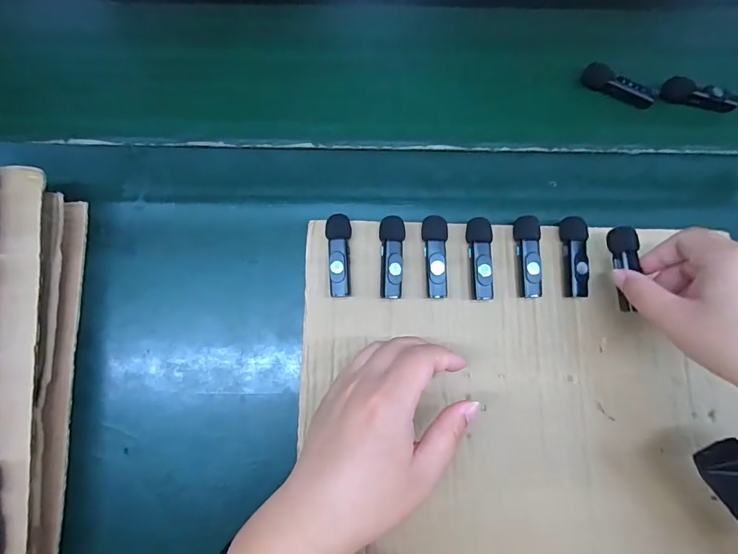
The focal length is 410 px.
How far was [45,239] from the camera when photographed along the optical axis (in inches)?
10.94

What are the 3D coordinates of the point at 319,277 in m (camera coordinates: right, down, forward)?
(-0.041, 0.000, 0.323)

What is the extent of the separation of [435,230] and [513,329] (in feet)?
0.326

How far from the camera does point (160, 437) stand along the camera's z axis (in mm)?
295

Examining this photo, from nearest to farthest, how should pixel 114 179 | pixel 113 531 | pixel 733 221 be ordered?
pixel 113 531, pixel 114 179, pixel 733 221

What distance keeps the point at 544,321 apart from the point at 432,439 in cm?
14.9

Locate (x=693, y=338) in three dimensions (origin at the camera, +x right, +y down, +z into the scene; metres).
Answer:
(0.193, 0.036, 0.255)

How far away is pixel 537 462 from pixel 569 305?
0.122 meters

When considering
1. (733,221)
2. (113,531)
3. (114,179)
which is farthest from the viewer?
(733,221)

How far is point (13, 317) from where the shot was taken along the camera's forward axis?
10.07 inches

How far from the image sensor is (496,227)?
13.58 inches

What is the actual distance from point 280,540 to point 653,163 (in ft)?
1.356

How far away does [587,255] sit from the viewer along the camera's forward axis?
336 mm

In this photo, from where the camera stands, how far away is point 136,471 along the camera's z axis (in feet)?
0.948

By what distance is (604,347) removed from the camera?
0.331m

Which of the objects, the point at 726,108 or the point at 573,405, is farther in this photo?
the point at 726,108

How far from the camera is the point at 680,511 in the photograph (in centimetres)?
31.2

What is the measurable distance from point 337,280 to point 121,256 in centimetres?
17.4

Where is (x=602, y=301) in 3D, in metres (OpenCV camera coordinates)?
(0.185, 0.019, 0.336)

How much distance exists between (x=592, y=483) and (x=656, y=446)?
0.058 metres

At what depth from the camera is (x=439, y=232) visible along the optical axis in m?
0.324

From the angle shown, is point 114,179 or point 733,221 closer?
point 114,179
